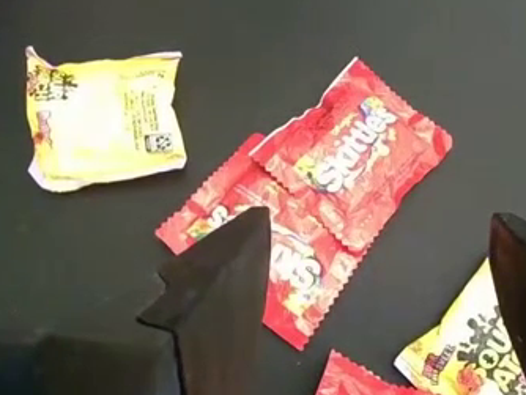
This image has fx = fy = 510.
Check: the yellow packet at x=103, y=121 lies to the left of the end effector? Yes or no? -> Yes
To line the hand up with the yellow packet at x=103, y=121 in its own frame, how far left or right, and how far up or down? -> The gripper should go 4.9 in left and 0.8 in down.
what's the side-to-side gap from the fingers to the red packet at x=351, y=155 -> From here, 0.2 in left.
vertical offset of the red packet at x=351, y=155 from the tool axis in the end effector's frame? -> The up/down move of the end effector in its own frame that lines it up with the red packet at x=351, y=155 is 1.6 in down.
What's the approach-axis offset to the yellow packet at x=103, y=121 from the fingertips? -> The yellow packet at x=103, y=121 is 5.3 in ahead.
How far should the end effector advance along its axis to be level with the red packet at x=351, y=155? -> Approximately 5.5 in.
